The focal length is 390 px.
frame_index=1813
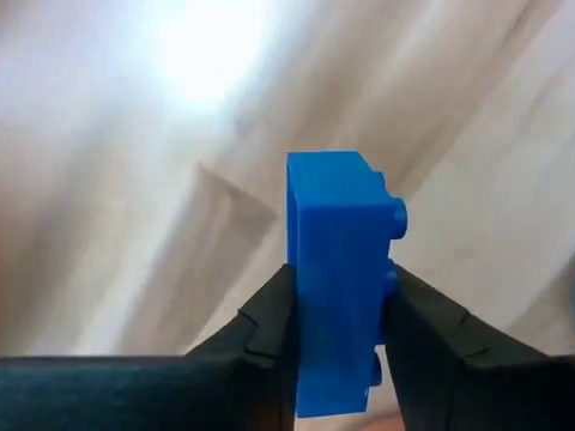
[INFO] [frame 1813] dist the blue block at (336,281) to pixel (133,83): 12 centimetres
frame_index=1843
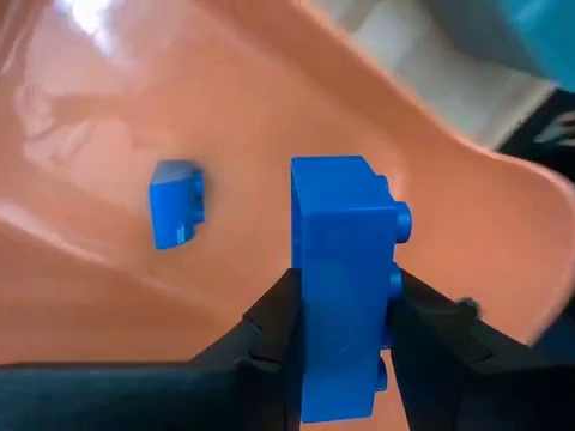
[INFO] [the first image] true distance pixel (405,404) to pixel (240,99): 12 centimetres
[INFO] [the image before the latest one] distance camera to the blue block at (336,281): 8 centimetres
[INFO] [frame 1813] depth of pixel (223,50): 15 centimetres
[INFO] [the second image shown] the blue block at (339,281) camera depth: 8 centimetres
